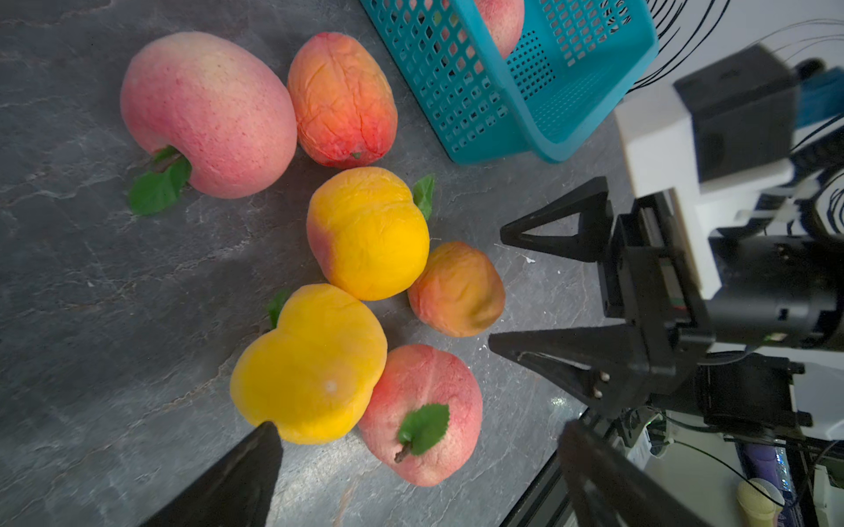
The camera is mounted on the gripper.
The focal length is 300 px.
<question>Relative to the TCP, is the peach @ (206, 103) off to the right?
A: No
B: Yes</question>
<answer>A: No</answer>
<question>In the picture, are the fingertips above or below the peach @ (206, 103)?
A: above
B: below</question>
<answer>B: below</answer>
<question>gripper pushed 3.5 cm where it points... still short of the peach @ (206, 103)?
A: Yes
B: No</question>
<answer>A: Yes</answer>
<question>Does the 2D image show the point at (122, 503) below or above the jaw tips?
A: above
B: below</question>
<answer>B: below</answer>
